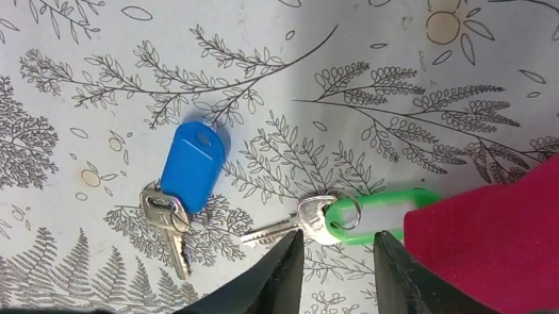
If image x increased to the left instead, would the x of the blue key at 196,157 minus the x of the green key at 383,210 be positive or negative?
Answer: positive
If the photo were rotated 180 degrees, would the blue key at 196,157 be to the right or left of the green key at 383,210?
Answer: right
